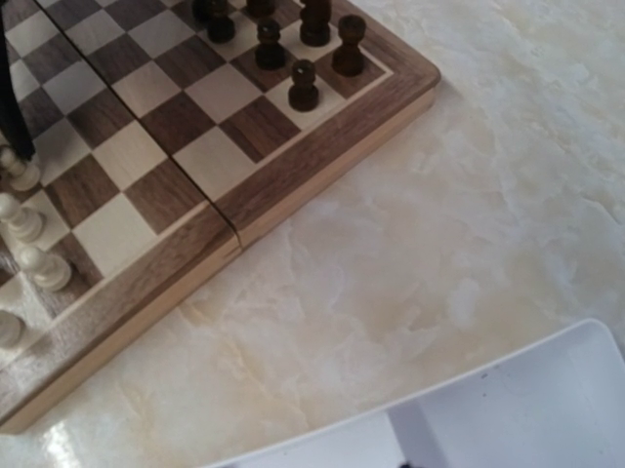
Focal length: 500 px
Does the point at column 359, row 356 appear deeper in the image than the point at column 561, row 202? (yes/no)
no
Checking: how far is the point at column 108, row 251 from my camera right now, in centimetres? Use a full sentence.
The picture puts the point at column 108, row 251 at a depth of 21.5 cm.
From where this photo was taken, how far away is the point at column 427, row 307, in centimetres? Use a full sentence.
The z-distance from the camera to the point at column 427, row 307 is 23.3 cm.
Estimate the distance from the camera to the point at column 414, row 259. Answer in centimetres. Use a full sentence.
Looking through the camera, the point at column 414, row 259 is about 24.3 cm away.
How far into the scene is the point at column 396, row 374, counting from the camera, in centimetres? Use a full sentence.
From the look of it, the point at column 396, row 374 is 22.0 cm from the camera.
